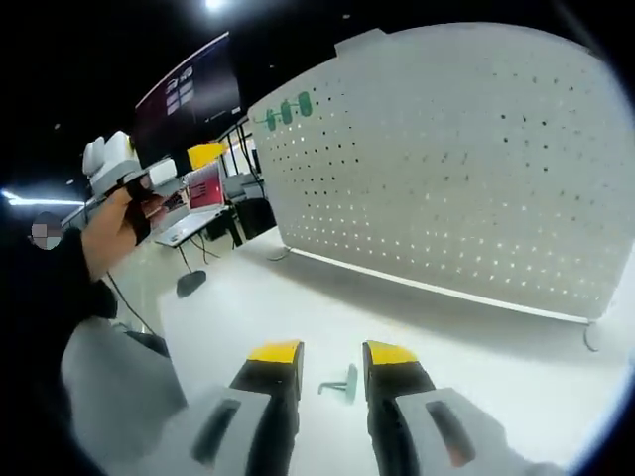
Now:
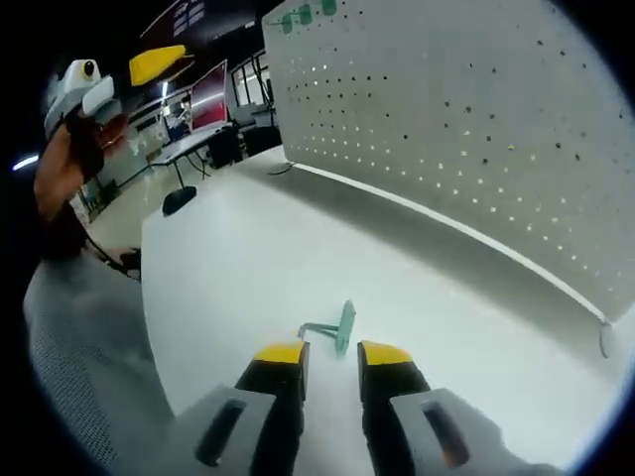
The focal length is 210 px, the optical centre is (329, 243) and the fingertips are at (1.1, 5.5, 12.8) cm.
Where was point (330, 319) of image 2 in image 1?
[339, 378]
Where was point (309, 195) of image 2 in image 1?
[308, 280]
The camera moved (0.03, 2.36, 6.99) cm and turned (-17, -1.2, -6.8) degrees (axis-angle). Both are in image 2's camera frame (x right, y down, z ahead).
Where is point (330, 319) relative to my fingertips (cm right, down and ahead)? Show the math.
In image 1: (339, 378)
Lens distortion: too large to triangulate
Depth ≈ 17.3 cm
Right of the camera ≈ 0.1 cm
Down from the camera ≈ 6.6 cm
Offset = (right, down, depth) − fingertips = (0.1, 6.6, 17.3) − (1.1, 5.5, 12.8) = (-1.0, 1.1, 4.5) cm
If I closed now, would that point be between the fingertips? no
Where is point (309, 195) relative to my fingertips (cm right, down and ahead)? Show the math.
In image 1: (308, 280)
Lens distortion: small
Corrected for the turn = (308, 280) rotated by (17, 1.2, 6.8) degrees = (312, 215)
Shift in y = 215 − 195 = 20 px
Pixels from centre = 215 − 243 = -28 px
Depth = (focal length × move down − pixels from centre × move ahead) / shift = (210 × 2.36 − (-28) × 6.99) / 20 = (495.6 − (-195.72)) / 20 = 691.32 / 20 = 34.6 cm
Right of the camera = (x − centre x) × depth / focal length = (309 − 329) × 34.6 / 210 = -3.3 cm
Down from the camera = (y − centre y) × depth / focal length = (195 − 243) × 34.6 / 210 = -7.9 cm
Offset = (right, down, depth) − fingertips = (-3.3, -7.9, 34.6) − (1.1, 5.5, 12.8) = (-4.4, -13.4, 21.8) cm
If I closed now, would that point be between the fingertips? no
